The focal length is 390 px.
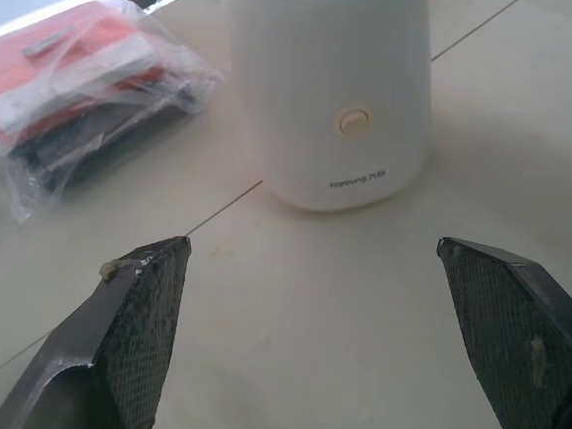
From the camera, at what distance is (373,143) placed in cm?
22.7

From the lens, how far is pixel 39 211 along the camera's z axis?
366mm

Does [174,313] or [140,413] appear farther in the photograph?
[174,313]

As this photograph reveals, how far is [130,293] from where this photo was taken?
0.064 m

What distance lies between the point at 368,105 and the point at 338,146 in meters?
0.029

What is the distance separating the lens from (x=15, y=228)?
0.359m

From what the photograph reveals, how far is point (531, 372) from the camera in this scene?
0.065 m

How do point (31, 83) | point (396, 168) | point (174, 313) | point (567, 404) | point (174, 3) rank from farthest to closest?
point (174, 3)
point (31, 83)
point (396, 168)
point (174, 313)
point (567, 404)

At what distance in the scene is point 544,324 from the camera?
0.062 metres

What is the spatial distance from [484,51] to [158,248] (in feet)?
1.223

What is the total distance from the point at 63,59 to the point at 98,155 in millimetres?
104

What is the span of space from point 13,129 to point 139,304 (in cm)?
36.1

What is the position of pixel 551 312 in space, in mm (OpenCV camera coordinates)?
(42, 16, 62)

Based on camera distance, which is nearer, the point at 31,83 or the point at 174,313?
the point at 174,313

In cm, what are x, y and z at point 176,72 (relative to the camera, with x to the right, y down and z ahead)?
(-10.5, -13.7, 37.2)

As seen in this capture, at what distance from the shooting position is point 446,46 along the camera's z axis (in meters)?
0.367

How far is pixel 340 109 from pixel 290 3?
0.190 feet

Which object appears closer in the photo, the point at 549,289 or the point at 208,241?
the point at 549,289

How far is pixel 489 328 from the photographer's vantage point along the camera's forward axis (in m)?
0.078

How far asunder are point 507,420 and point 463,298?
0.026 m

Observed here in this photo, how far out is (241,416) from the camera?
0.658 feet

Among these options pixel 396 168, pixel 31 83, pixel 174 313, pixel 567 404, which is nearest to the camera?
pixel 567 404

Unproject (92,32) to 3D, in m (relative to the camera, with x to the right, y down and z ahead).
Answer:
(-0.203, -0.191, 0.404)
